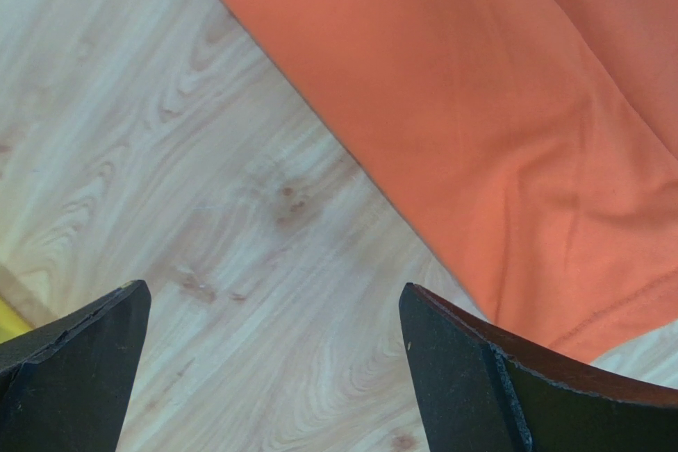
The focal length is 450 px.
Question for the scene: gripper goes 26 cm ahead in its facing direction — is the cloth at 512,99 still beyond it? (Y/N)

N

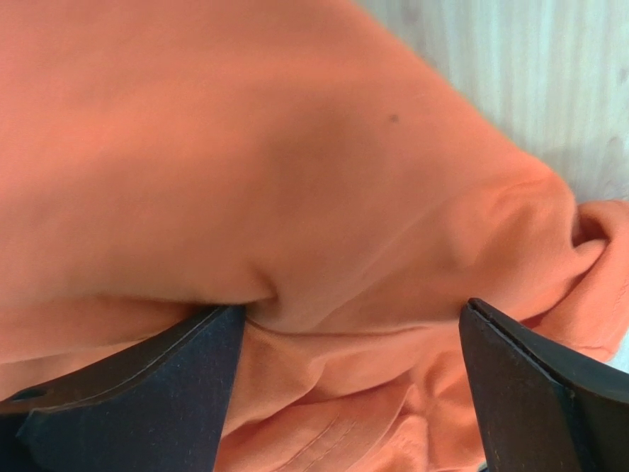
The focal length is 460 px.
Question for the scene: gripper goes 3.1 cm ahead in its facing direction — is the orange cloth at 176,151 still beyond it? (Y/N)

N

